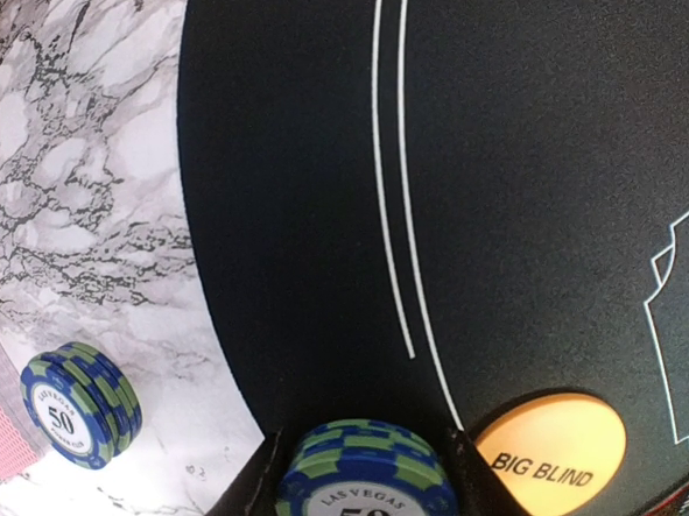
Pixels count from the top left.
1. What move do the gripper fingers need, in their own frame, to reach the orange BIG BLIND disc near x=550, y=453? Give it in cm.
right 4.9 cm / down 0.0 cm / back 0.6 cm
